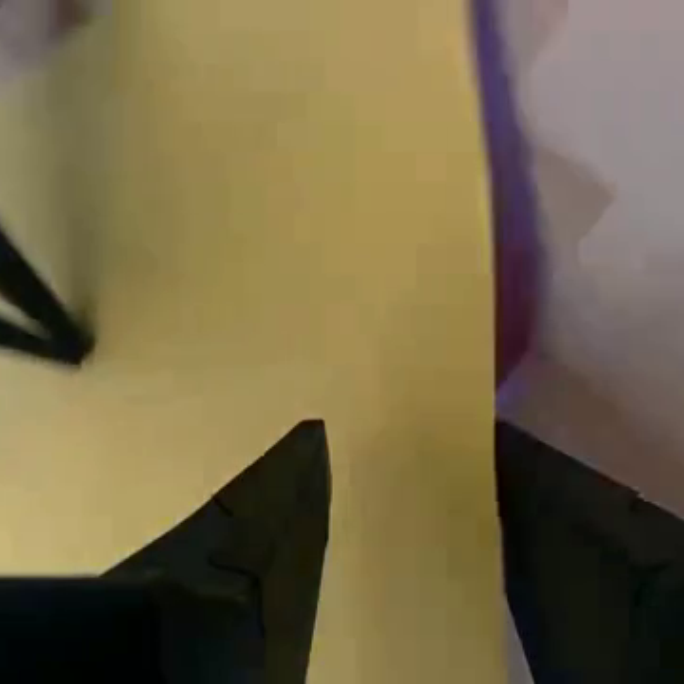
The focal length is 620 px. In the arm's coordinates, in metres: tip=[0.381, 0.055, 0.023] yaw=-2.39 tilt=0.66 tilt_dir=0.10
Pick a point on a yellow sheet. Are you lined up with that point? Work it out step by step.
Yellow sheet: at (227, 168)
Spot straight below the gripper: (471, 436)
Offset right in the image ≈ -0.065 m
Offset up in the image ≈ 0.066 m
Image right, in the arm's axes = (cos(yaw), sin(yaw)) = (cos(-2.39), sin(-2.39)) = (-0.731, -0.683)
Image up, in the arm's axes = (-sin(yaw), cos(yaw)) = (0.683, -0.731)
Move = offset right · image right + offset up · image up = -0.065 · (-0.731, -0.683) + 0.066 · (0.683, -0.731) = (0.093, -0.004) m
Goal = tip + move = (0.381, 0.055) + (0.093, -0.004) = (0.474, 0.051) m
Length of the move = √(0.093² + (-0.004)²) = 0.093 m
Lined up (within 0.02 m)? 0.093 ≥ 0.02, so no
